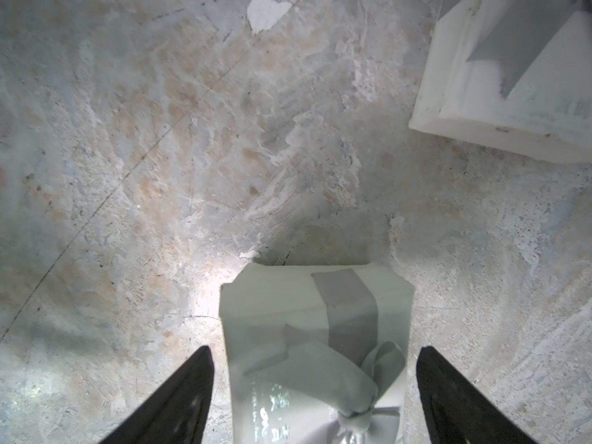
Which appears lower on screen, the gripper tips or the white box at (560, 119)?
The gripper tips.

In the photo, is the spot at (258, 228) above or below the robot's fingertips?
Above.

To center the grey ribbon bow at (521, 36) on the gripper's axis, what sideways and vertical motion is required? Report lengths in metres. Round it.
0.07 m to the right; 0.10 m up.

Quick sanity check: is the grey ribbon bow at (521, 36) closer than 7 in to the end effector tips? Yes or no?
Yes.

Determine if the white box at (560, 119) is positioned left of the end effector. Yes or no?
No.

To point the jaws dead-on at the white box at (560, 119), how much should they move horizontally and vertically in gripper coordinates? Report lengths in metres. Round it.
0.09 m to the right; 0.08 m up.

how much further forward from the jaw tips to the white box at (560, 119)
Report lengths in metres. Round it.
0.04 m.

